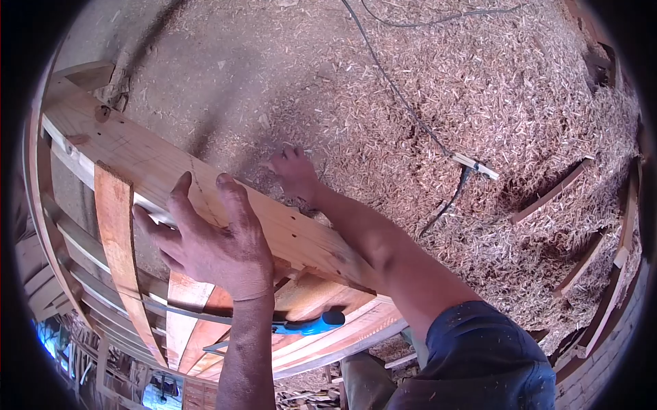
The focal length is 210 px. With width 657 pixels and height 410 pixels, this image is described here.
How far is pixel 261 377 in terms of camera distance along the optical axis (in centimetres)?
16.9

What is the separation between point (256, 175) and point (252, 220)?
45.0 cm

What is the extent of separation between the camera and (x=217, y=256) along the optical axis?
16.9 cm

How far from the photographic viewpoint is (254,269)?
0.605ft

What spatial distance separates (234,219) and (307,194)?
29.4 centimetres

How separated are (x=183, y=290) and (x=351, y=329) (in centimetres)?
44.3

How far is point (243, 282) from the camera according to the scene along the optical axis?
18.3cm

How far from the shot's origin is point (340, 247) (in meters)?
0.38

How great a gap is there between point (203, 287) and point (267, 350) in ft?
0.45

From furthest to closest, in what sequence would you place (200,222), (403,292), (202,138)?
(202,138)
(403,292)
(200,222)

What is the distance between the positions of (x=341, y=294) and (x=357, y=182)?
392 mm

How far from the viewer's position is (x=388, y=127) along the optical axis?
53.2 centimetres

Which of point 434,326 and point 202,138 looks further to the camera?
point 202,138

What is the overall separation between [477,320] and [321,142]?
55.3cm

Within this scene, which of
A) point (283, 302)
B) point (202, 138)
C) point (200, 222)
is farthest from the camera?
point (202, 138)

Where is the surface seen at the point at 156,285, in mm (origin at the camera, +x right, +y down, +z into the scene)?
(-427, 180, 342)

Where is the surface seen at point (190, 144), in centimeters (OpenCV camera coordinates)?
(-41.5, -18.9, 48.1)

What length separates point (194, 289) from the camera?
0.25 metres

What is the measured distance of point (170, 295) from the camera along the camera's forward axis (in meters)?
0.25

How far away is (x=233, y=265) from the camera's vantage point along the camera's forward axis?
17.6cm

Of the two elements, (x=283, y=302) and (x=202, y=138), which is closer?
(x=283, y=302)

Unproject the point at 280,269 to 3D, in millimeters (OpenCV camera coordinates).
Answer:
(-67, 74, 248)

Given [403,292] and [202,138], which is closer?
[403,292]
